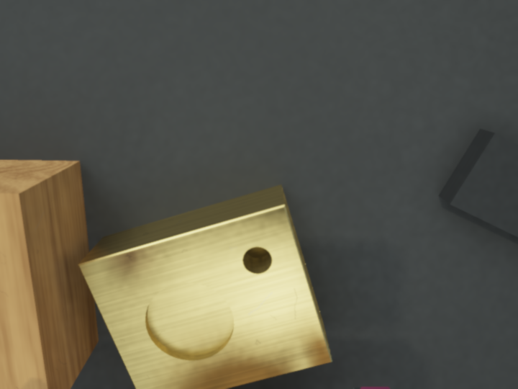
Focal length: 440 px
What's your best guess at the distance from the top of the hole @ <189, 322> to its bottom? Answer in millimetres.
3
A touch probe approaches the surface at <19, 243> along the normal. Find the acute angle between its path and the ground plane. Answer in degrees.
90
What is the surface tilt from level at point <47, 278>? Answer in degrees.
90
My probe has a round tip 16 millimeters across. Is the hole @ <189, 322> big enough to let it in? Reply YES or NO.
YES
